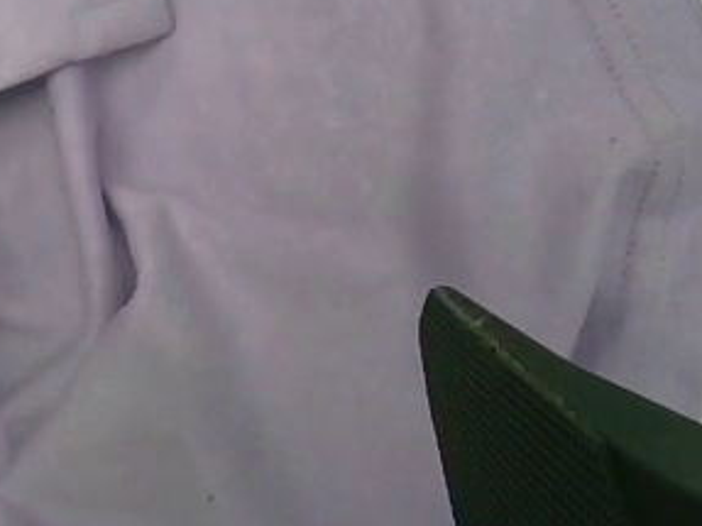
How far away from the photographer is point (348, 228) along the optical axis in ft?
0.772

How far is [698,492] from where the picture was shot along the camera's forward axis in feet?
0.260

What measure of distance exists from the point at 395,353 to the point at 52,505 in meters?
0.101

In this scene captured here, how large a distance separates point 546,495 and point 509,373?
1.5cm

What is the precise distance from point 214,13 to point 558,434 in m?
0.169

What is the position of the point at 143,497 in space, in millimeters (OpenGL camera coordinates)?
(-54, -61, -248)

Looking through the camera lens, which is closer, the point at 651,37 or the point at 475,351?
the point at 475,351

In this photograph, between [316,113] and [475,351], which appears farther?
[316,113]

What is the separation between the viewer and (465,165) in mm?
229

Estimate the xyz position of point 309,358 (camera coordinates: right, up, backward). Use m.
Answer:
(-0.011, -0.023, -0.239)

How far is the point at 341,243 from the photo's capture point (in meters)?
0.236

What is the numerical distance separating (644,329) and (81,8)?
157 mm

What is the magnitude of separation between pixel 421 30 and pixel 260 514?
0.408 feet

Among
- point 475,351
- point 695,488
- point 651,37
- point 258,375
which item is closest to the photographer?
point 695,488

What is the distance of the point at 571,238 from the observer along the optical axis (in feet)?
0.742

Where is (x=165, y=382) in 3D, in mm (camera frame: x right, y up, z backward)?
(-48, -31, -246)

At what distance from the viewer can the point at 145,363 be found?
0.246 meters

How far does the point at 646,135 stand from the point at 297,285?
0.086 meters

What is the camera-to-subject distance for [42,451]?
0.828 ft

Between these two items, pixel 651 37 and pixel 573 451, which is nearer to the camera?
pixel 573 451

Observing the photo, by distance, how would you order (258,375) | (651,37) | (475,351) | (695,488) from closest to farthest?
(695,488), (475,351), (651,37), (258,375)

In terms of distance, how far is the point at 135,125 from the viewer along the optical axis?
244 mm

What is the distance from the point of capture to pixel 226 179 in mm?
240
